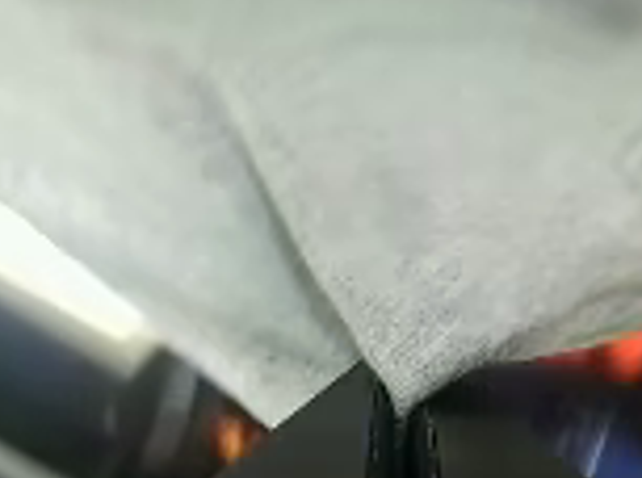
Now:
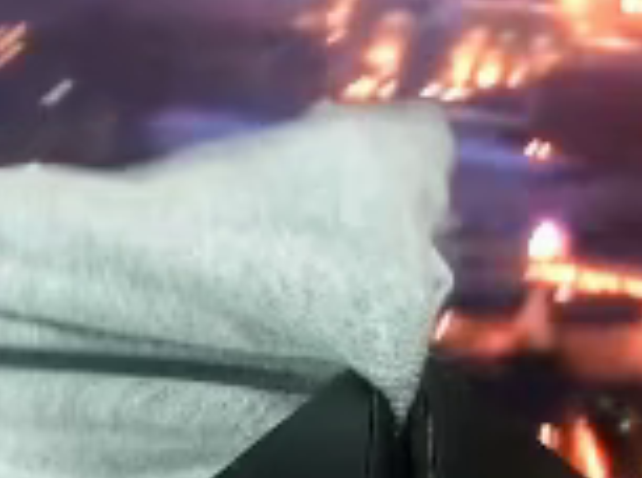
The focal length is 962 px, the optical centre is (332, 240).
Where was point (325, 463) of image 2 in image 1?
on the gripper
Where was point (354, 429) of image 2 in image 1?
on the gripper
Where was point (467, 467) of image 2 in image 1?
on the gripper
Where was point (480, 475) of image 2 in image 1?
on the gripper
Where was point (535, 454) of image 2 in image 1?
on the gripper
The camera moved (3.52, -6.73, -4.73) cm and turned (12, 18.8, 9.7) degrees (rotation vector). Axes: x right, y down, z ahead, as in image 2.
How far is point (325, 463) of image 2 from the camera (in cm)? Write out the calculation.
Match in image 1: it moves with the camera, so can't triangulate
Depth ≈ 12.0 cm
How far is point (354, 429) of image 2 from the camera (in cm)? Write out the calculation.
Match in image 1: it moves with the camera, so can't triangulate
Depth ≈ 13.2 cm
